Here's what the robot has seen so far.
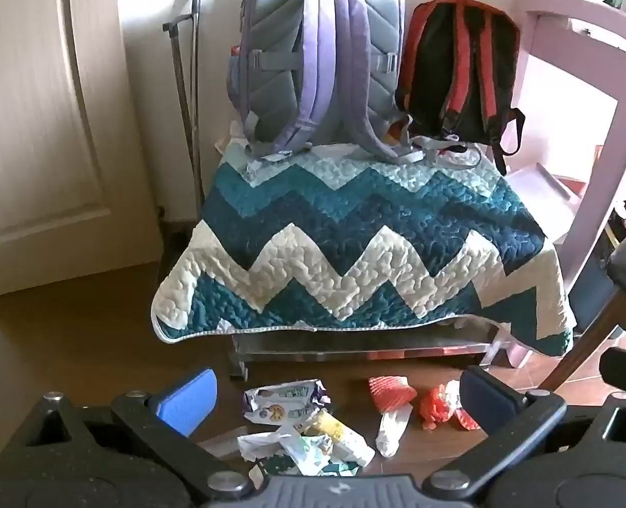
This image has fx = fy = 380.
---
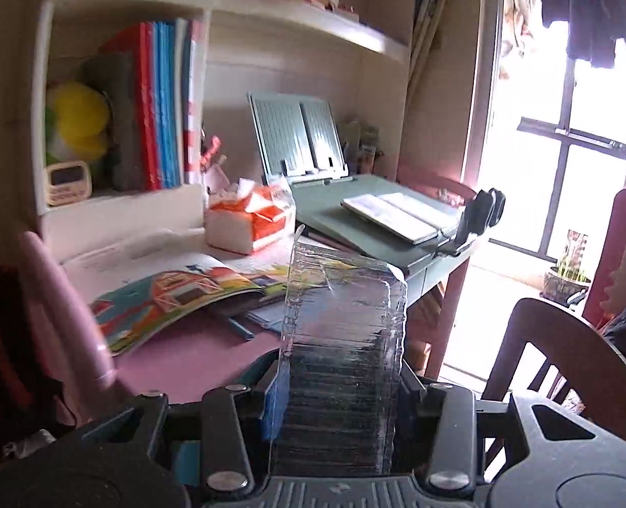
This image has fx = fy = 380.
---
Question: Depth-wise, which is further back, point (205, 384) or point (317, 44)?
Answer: Point (317, 44)

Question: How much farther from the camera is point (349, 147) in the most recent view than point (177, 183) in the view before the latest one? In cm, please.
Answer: 17.5 centimetres

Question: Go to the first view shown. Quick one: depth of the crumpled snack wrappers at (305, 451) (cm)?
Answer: 56.7 centimetres

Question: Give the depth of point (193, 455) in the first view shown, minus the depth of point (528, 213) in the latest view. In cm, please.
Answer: -248.4 centimetres

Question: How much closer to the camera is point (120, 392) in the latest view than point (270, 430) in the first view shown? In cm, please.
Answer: 42.2 centimetres

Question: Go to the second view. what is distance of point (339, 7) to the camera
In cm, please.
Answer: 85.0 centimetres

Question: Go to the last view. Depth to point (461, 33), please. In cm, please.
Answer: 108.5 centimetres

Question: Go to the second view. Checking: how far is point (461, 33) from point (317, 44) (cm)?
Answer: 51.1 centimetres

